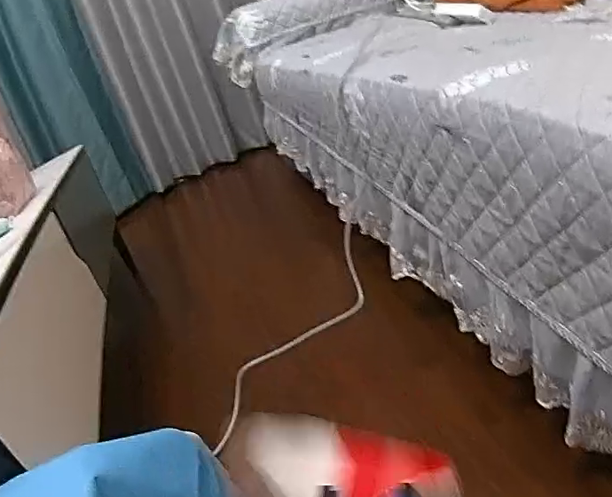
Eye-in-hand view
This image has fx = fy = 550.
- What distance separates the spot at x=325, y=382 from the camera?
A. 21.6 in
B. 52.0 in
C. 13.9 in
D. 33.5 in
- D. 33.5 in
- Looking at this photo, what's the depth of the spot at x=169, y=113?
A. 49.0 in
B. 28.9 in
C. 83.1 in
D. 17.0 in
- C. 83.1 in
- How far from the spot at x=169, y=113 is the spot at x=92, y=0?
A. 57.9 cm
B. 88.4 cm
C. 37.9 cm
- A. 57.9 cm
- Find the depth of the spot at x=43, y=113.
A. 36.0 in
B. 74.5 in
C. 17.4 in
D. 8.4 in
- B. 74.5 in
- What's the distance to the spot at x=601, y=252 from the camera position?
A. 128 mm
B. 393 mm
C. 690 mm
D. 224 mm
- B. 393 mm
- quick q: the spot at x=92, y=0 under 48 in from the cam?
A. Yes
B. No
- B. No
